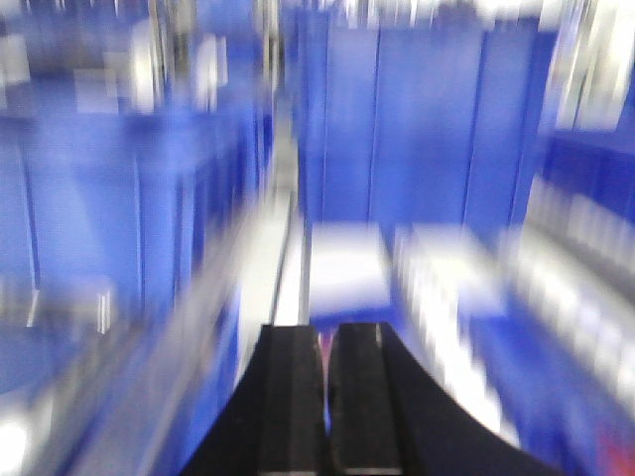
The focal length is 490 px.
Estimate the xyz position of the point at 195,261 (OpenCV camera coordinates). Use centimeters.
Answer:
(-12.7, 4.2, 51.8)

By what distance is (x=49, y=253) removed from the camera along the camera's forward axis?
48.7 cm

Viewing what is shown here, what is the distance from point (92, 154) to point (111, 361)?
0.192 m

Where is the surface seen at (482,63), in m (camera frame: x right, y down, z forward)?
(0.199, -0.190, 0.594)

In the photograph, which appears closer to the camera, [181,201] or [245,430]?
[245,430]

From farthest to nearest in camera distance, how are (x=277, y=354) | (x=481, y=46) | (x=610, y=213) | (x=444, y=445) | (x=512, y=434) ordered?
(x=610, y=213), (x=481, y=46), (x=512, y=434), (x=277, y=354), (x=444, y=445)

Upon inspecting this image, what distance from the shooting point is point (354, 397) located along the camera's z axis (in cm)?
8.6

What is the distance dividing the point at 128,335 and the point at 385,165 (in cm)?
37.9

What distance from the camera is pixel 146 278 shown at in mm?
495

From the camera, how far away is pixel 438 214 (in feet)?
2.268

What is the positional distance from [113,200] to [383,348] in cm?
42.7

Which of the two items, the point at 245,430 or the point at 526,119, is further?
the point at 526,119

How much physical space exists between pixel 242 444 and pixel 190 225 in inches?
17.24

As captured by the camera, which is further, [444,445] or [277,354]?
[277,354]

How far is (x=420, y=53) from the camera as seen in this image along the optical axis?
23.14 inches

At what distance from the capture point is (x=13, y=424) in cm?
32.5

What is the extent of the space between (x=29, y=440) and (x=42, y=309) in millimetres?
205

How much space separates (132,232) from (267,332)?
408 millimetres

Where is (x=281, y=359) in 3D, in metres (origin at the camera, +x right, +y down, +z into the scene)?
(-0.007, 0.027, 0.096)

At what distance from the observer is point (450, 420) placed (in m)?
0.076

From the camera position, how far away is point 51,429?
0.321 metres

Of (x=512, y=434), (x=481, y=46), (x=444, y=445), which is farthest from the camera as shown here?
(x=481, y=46)

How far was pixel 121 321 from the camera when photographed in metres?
0.478
